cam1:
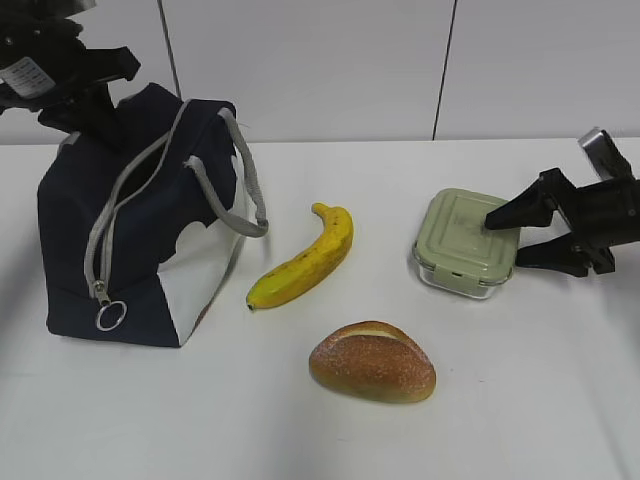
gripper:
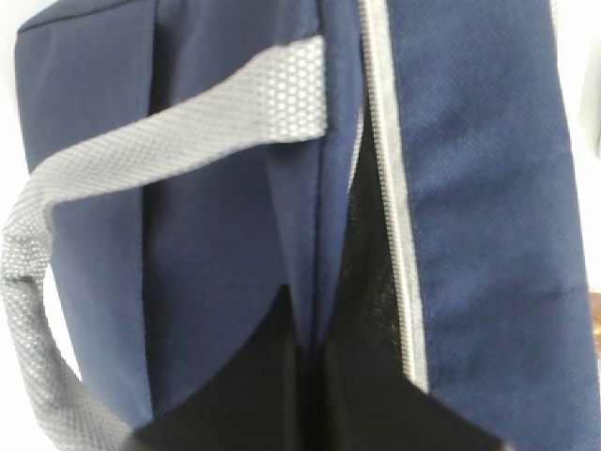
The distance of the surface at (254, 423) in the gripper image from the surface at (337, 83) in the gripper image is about 2.4 inches.
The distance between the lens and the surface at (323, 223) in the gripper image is 3.7 inches.
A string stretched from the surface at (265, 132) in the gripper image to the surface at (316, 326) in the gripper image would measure 1.6 inches.
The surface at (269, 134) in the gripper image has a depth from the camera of 3.6 inches.
